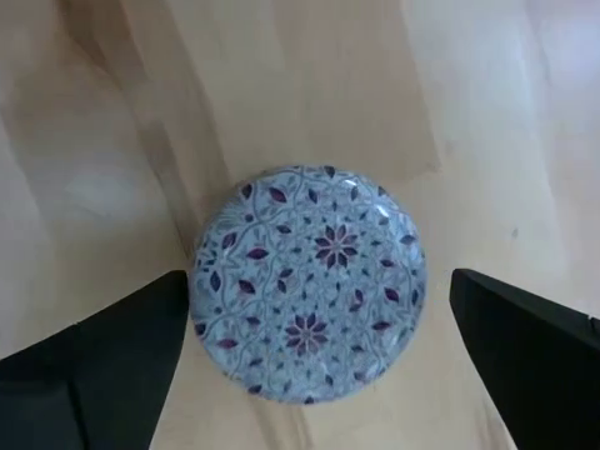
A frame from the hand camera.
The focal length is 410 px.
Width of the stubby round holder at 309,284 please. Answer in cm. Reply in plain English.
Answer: The width of the stubby round holder at 309,284 is 6.0 centimeters.
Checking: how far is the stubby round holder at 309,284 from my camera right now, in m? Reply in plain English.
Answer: The camera sees the stubby round holder at 309,284 at a depth of 0.102 meters.
